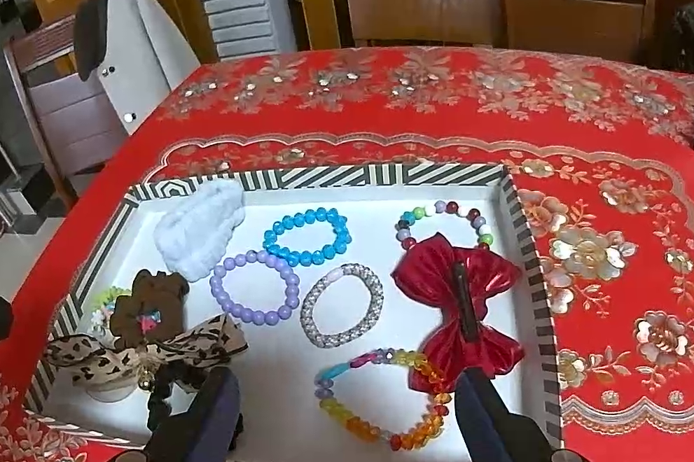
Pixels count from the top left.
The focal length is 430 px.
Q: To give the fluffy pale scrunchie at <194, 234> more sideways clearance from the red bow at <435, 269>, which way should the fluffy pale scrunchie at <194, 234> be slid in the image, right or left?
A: left
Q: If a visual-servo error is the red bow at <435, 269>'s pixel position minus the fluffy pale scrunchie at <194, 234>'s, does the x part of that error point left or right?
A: right
